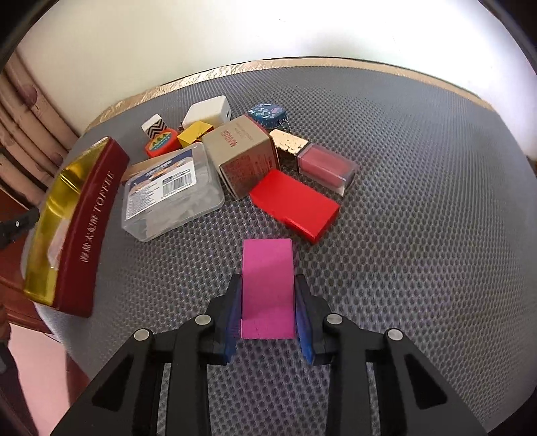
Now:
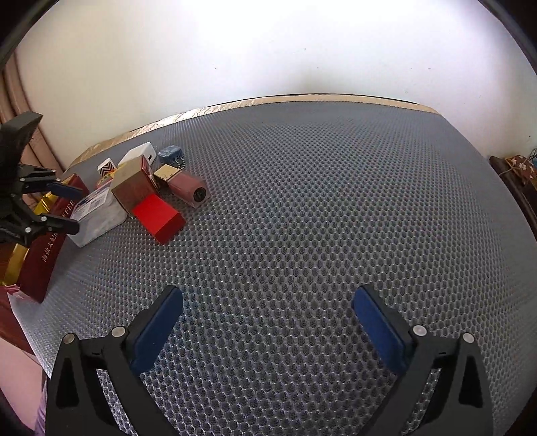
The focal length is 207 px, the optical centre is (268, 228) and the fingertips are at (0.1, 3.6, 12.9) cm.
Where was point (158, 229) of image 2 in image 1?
[321, 227]
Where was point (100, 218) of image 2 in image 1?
[182, 202]
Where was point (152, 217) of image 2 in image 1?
[293, 207]
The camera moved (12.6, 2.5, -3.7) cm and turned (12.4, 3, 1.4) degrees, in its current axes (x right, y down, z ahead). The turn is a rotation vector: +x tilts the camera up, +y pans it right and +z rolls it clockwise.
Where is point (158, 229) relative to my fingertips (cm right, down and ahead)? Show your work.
In image 1: (321, 227)
Lens distortion: too large to triangulate
Estimated depth ≈ 16.5 cm
Right of the camera ≈ -9.7 cm
Down from the camera ≈ 0.1 cm
Offset = (right, down, depth) - fingertips = (-9.7, 0.1, 16.5) - (0.1, 3.6, 12.9) = (-9.8, -3.5, 3.6) cm
Is that point where the fingertips would close? no
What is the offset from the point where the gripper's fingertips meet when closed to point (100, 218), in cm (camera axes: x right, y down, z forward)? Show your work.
In image 1: (182, 202)
Lens distortion: too large to triangulate
Estimated depth ≈ 19.5 cm
Right of the camera ≈ -21.1 cm
Down from the camera ≈ -1.3 cm
Offset = (right, down, depth) - fingertips = (-21.1, -1.3, 19.5) - (0.1, 3.6, 12.9) = (-21.2, -4.9, 6.6) cm
Is that point where the fingertips would close? no
